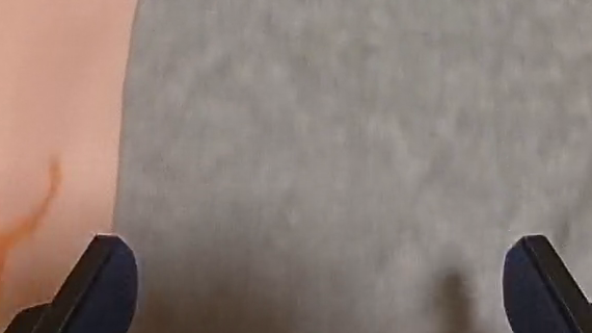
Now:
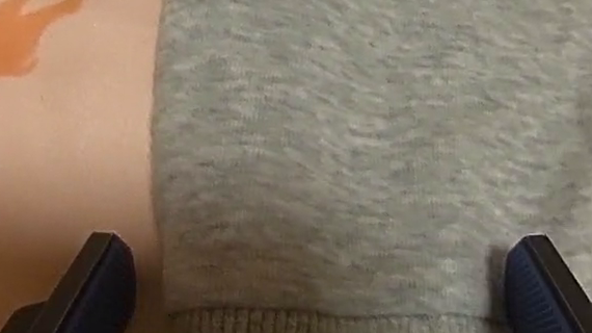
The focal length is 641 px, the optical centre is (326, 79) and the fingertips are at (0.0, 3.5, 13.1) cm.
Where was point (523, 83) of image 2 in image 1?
[468, 272]
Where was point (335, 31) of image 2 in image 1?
[278, 248]
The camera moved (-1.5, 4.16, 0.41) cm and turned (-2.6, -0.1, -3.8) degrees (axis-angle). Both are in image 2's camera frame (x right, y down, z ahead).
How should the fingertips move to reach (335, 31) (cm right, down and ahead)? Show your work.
In image 1: (278, 248)
Lens distortion: small
Without the rotation = (278, 248) rotated by (2.6, 0.1, 3.8) degrees = (270, 214)
Parallax in y = 214 - 31 = 183 px
Pixels from centre = 214 - 79 = 135 px
Depth = (focal length * move down - pixels from centre * move ahead) / parallax = (641 * 4.16 - 135 * 0.41) / 183 = (2666.56 - 55.35) / 183 = 2611.21 / 183 = 14.3 cm
Right of the camera = (x - centre x) * depth / focal length = (335 - 326) * 14.3 / 641 = 0.2 cm
Down from the camera = (y - centre y) * depth / focal length = (31 - 79) * 14.3 / 641 = -1.1 cm
Offset = (right, down, depth) - fingertips = (0.2, -1.1, 14.3) - (0.0, 3.5, 13.1) = (0.2, -4.6, 1.2) cm
Between the fingers? no
